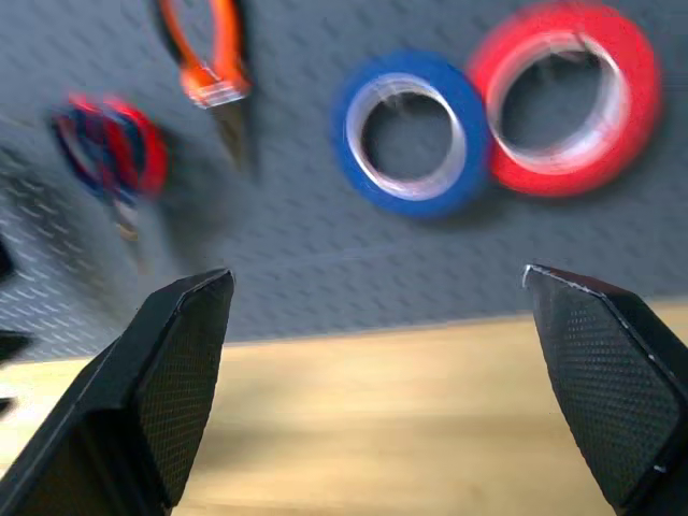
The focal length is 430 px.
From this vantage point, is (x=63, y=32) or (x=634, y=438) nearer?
(x=634, y=438)

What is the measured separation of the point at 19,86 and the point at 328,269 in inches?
12.84

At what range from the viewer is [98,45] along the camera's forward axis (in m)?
0.342

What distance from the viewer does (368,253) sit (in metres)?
0.413

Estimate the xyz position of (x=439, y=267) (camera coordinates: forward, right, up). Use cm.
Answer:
(40.8, 9.7, -0.9)

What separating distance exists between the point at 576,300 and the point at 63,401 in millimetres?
89

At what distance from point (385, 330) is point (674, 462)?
0.346 meters

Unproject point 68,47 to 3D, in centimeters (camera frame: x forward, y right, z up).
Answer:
(34.9, -22.6, 17.5)

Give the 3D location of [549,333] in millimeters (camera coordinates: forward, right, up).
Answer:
(92, 46, -17)

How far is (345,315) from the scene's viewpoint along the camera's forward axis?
0.463m

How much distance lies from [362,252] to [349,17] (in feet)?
0.663

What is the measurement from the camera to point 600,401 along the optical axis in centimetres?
7.4

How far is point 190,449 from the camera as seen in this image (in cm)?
7.5

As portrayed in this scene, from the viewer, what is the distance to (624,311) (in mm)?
72

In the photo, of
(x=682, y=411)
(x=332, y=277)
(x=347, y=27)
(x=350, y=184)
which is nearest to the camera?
(x=682, y=411)

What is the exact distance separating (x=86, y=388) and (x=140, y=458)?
13 millimetres

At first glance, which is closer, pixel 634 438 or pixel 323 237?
pixel 634 438

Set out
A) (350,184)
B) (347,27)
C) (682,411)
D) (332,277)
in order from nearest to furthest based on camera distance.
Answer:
1. (682,411)
2. (347,27)
3. (350,184)
4. (332,277)

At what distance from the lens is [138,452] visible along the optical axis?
0.060 meters

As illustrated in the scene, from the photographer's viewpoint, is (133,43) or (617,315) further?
(133,43)

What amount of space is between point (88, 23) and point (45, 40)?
4.8 centimetres

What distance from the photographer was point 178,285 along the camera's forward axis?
82 mm

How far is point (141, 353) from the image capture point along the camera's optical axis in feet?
0.208
